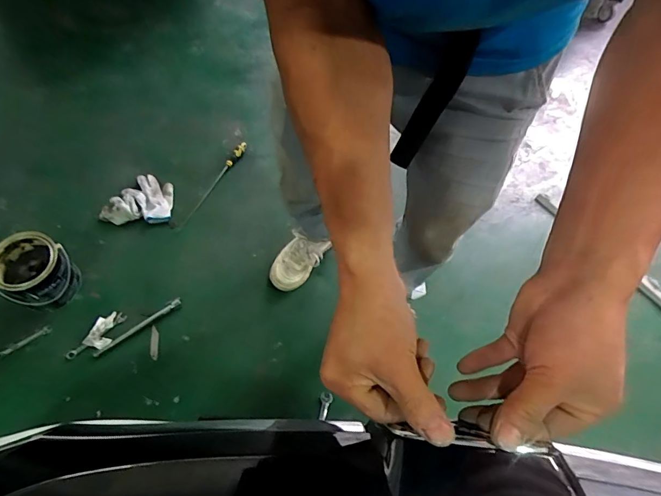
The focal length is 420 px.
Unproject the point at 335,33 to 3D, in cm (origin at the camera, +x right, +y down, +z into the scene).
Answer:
(0.3, -16.5, 32.8)

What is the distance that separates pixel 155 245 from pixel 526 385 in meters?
1.106

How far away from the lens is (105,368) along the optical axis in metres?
1.020

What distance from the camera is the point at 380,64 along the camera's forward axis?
0.348 metres

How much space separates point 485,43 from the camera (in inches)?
19.44

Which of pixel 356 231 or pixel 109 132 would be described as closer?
pixel 356 231

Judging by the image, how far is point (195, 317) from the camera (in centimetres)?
113.1

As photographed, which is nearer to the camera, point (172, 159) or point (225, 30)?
point (172, 159)

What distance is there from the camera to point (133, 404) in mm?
992

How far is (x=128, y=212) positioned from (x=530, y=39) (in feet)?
3.667

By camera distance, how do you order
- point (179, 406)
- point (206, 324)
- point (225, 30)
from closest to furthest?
point (179, 406) → point (206, 324) → point (225, 30)

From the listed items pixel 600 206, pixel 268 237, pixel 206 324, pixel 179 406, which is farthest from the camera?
pixel 268 237

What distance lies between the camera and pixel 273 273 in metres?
1.178

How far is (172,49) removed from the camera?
159.7cm

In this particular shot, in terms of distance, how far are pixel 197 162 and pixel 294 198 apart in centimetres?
71.2

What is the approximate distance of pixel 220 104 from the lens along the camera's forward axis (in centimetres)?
154.6

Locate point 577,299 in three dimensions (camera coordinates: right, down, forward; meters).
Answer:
(0.160, 0.034, 0.289)

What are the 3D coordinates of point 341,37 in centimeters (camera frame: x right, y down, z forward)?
(0.8, -16.2, 32.8)

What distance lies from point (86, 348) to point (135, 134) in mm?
677

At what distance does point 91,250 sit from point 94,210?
0.163 metres

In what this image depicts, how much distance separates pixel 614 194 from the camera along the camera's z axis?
29.9 centimetres

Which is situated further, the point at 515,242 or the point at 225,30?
the point at 225,30

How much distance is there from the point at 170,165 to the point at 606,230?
4.250 ft
